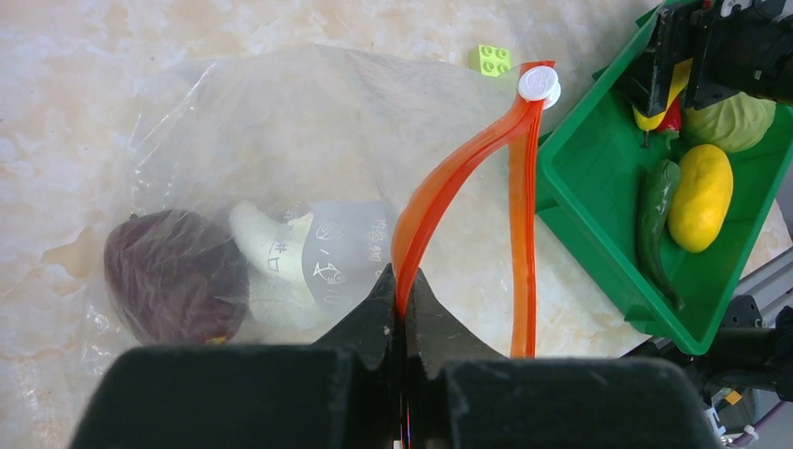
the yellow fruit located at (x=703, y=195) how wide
roughly 0.056 metres
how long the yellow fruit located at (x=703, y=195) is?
roughly 0.120 metres
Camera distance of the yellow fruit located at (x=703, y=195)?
roughly 0.425 metres
